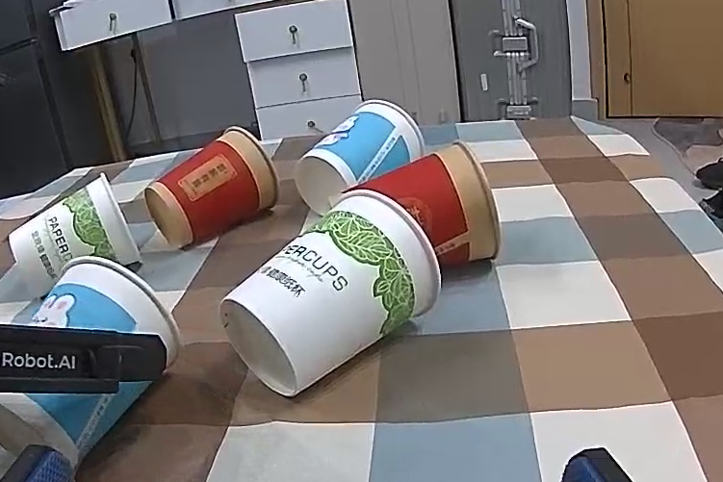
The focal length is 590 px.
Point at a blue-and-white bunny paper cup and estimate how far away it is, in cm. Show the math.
Location: (377, 138)
Opposite edges: (297, 185), (411, 117)
Size in the image = √((411 − 297)² + (185 − 117)²) = 133 px
Actual size ≈ 11.1 cm
Distance from the camera = focal length × actual size / size in the image = 590 × 11.1 / 133 = 49.2 cm
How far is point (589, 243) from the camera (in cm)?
36.5
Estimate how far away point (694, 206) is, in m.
0.391
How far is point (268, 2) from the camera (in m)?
1.859
